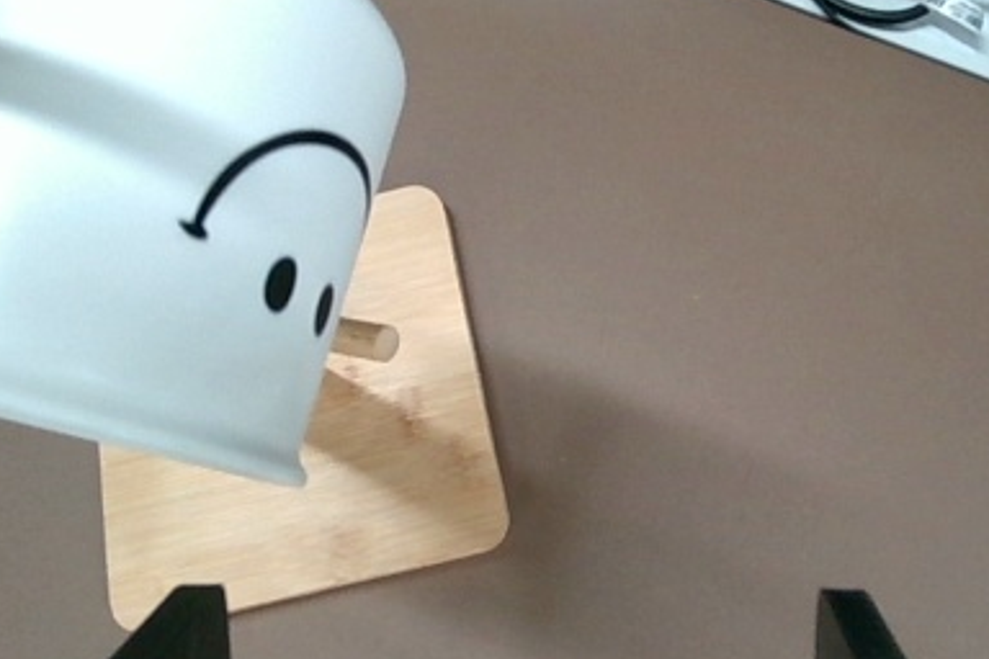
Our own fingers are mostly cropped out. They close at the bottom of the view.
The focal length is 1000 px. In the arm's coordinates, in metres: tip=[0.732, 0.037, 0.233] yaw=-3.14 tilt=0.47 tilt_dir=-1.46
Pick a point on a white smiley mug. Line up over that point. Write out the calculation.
White smiley mug: at (88, 176)
Where the gripper would land: (597, 650)
Gap right in the picture ≈ -0.055 m
Gap up in the picture ≈ 0.062 m
Picture right, in the arm's axes = (cos(yaw), sin(yaw)) = (cos(-3.14), sin(-3.14)) = (-1.000, -0.002)
Picture up, in the arm's axes = (-sin(yaw), cos(yaw)) = (0.002, -1.000)
Move = gap right × picture right + gap up × picture up = -0.055 × (-1.000, -0.002) + 0.062 × (0.002, -1.000) = (0.055, -0.062) m
New position = tip + move = (0.732, 0.037) + (0.055, -0.062) = (0.787, -0.025) m
Length of the move = √(0.055² + (-0.062)²) = 0.083 m
Lined up before the move (within 0.02 m)? 0.083 ≥ 0.02, so no
